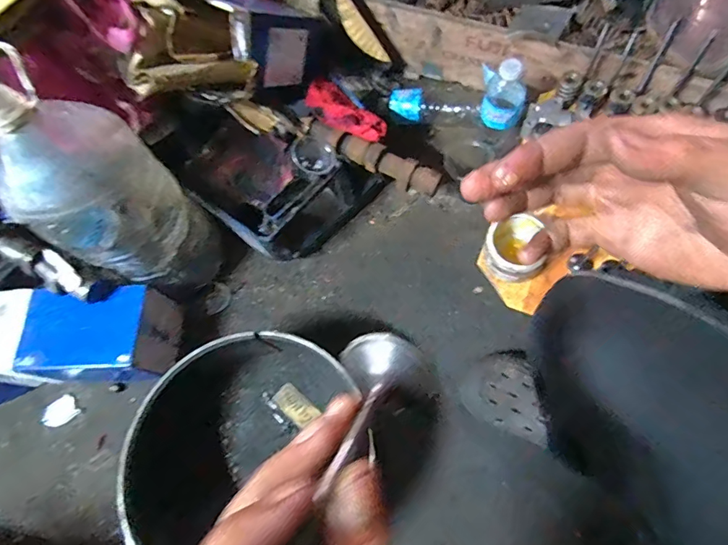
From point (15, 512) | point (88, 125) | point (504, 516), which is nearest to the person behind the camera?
point (88, 125)

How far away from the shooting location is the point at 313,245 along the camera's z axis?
80.8 cm

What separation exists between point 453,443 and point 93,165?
0.615 metres

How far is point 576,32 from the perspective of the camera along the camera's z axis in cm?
75.2

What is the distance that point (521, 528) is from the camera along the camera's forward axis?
67.4 cm

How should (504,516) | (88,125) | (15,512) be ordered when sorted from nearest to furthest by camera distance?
(88,125), (504,516), (15,512)

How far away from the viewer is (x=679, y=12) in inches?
23.52

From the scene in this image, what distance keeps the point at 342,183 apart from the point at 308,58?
0.725 feet

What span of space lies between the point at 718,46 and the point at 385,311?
24.26 inches

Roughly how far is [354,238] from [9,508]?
0.679 metres

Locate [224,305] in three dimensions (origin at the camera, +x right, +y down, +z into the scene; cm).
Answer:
(-23.8, 5.6, 81.6)

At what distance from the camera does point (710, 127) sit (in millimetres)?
189

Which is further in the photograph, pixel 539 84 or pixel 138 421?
pixel 539 84

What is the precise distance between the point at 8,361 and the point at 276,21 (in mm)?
642

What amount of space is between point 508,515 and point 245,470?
1.312 feet

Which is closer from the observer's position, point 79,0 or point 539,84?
point 79,0

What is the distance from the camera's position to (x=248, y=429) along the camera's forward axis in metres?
0.745

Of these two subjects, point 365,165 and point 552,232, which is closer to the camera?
point 552,232

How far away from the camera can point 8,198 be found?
1.817 feet

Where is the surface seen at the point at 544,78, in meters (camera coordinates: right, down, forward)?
(0.324, -0.346, 0.790)

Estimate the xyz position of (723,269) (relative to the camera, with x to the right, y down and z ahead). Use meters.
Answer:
(0.176, -0.002, 0.213)

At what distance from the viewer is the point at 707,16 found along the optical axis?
22.33 inches

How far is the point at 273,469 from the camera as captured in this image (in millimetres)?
142
